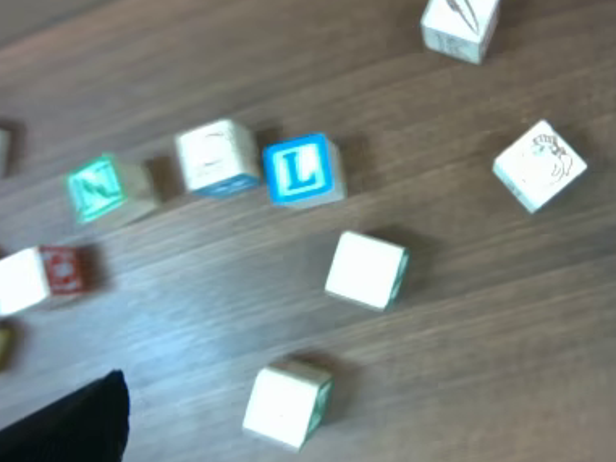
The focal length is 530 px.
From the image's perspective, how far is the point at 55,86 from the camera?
0.348 m

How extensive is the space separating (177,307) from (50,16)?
0.200 metres

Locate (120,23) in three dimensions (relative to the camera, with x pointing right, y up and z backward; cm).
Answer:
(-11.4, 12.9, -33.8)

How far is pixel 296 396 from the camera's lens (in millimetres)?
254

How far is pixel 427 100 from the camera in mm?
277

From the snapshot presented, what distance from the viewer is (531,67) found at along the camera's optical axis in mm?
262

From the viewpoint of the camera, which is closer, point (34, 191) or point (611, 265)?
point (611, 265)

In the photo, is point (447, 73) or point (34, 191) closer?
point (447, 73)

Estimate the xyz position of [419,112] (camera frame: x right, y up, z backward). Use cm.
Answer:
(6.1, 6.5, -27.8)

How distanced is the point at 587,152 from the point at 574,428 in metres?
0.138

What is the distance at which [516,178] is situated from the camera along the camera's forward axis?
23.4 centimetres

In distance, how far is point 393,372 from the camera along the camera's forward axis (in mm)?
271

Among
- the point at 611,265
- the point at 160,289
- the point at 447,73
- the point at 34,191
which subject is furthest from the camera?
the point at 34,191

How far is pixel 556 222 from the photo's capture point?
25.3 cm

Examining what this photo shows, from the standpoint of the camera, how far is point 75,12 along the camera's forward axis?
1.138 feet

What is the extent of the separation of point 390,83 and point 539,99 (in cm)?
8.0

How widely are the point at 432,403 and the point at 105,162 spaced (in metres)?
0.214

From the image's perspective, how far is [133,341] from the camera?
0.317 meters

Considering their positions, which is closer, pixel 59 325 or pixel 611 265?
pixel 611 265

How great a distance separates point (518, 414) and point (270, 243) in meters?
0.157

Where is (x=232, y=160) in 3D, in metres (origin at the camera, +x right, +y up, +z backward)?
(-0.037, 0.036, -0.275)

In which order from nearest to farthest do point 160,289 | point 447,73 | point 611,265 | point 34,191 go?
point 611,265
point 447,73
point 160,289
point 34,191

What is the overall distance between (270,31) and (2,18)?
0.165 m
